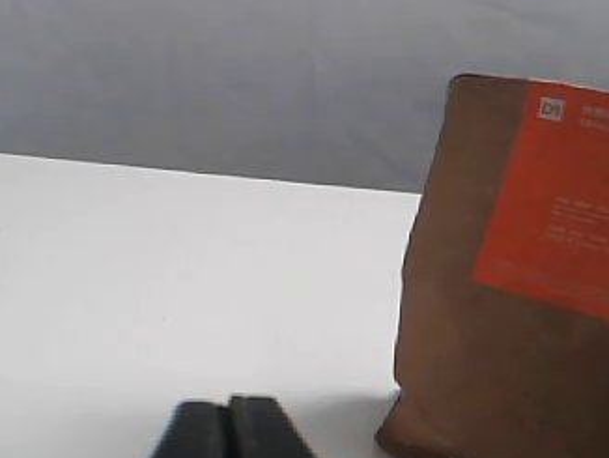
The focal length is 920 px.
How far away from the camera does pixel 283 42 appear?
83.1 cm

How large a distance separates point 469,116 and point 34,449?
0.764 ft

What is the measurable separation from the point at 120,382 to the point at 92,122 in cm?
47.9

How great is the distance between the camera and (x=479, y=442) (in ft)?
1.284

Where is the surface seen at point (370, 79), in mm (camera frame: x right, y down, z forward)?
(59, -134, 843)

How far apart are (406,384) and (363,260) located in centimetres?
18.4

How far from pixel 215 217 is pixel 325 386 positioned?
0.618ft

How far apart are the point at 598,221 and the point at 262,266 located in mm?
257

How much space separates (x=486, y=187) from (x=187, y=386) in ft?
0.599

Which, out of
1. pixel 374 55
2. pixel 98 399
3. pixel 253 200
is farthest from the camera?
pixel 374 55

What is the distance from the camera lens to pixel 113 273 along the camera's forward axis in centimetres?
53.9

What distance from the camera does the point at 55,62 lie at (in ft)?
2.788

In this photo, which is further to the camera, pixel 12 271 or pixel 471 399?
pixel 12 271

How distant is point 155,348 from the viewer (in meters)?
0.476

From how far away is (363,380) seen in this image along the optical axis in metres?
0.468

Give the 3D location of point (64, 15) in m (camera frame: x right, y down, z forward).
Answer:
(-0.219, -0.194, 0.830)

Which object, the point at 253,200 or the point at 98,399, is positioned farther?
the point at 253,200

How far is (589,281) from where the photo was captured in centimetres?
34.6

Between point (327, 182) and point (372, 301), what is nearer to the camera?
point (372, 301)

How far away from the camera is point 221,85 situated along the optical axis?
33.52 inches

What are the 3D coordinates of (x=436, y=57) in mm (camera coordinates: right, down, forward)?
(115, -151, 833)

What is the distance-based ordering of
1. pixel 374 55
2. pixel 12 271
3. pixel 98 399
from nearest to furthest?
1. pixel 98 399
2. pixel 12 271
3. pixel 374 55

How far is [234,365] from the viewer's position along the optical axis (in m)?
0.469
